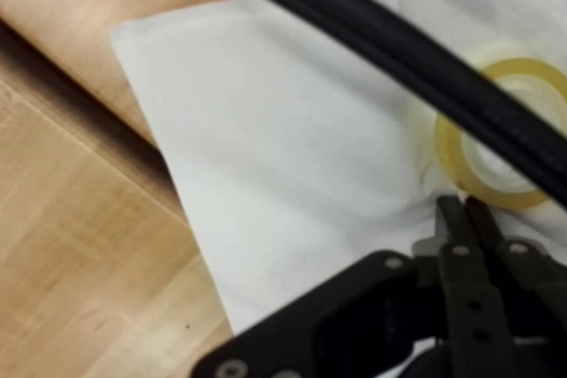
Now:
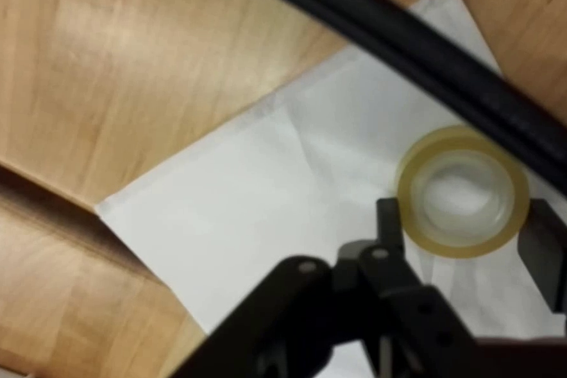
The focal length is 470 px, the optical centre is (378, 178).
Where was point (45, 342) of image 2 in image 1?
out of view
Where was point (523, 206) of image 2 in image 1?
moved
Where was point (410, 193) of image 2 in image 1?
moved
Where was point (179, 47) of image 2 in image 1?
out of view
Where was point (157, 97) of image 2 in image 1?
out of view
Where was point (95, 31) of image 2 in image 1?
out of view
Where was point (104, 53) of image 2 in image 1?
out of view
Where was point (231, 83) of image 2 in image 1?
out of view
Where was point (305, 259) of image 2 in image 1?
on the gripper
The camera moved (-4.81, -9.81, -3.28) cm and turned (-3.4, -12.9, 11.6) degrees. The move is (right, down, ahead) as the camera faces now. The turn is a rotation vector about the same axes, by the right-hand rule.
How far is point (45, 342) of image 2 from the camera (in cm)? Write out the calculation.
In image 1: out of view, so can't triangulate
Estimated depth: about 23.4 cm
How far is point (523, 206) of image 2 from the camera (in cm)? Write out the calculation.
In image 1: it moved, so can't triangulate
Estimated depth: about 16.4 cm
